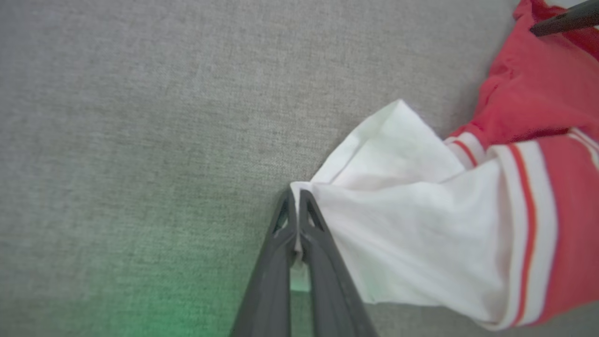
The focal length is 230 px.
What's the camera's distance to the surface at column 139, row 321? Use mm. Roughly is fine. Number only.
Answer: 79
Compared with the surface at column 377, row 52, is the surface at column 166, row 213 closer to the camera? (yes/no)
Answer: yes
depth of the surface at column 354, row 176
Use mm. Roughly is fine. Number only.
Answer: 103
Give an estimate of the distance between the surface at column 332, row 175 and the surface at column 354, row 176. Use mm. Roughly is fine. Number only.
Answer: 10
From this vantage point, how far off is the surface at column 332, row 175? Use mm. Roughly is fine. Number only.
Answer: 102
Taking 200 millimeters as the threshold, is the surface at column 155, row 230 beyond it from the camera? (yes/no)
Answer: no
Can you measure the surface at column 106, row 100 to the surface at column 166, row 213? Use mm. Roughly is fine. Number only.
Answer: 56
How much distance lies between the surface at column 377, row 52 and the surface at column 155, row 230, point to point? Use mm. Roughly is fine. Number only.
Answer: 139
